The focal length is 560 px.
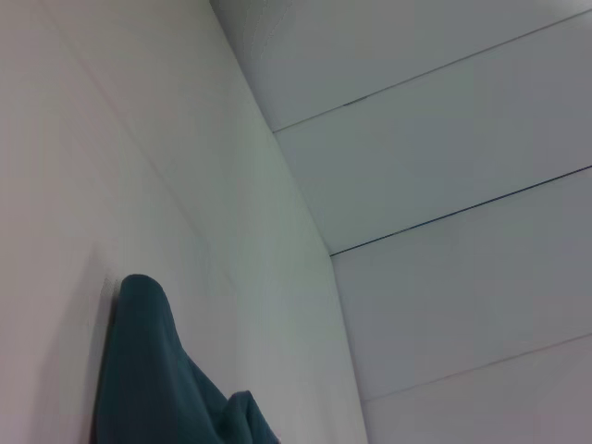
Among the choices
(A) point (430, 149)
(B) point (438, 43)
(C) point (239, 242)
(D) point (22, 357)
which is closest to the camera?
(D) point (22, 357)

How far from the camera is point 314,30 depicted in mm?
983

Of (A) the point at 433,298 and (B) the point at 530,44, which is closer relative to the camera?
(B) the point at 530,44

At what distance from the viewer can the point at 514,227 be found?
47.34 inches

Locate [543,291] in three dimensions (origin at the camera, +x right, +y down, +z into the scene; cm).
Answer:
(48.7, 12.7, 109.3)

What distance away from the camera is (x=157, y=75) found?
0.548 m

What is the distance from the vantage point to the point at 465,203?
126.0cm

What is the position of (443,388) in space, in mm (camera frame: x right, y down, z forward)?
(284, 303, 1052)

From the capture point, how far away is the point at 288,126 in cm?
110.8

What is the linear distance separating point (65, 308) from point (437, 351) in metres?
0.933

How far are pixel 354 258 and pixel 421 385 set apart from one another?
13.79 inches

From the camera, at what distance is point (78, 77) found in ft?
1.249

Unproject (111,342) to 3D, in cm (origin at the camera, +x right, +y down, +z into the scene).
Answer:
(-9.5, 6.2, 30.1)

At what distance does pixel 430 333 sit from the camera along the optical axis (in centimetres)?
113.1

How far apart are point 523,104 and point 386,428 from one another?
67.0 cm

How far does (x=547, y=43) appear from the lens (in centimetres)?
102.1

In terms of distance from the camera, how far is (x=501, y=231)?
1209 mm

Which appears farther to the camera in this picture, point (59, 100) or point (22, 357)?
point (59, 100)

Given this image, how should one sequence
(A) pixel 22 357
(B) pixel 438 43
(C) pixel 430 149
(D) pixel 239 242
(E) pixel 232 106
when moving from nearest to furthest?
(A) pixel 22 357 → (D) pixel 239 242 → (E) pixel 232 106 → (B) pixel 438 43 → (C) pixel 430 149

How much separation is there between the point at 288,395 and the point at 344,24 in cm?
65.2

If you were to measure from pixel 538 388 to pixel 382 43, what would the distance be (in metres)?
0.664

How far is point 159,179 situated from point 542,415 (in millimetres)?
811

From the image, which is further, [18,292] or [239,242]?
[239,242]
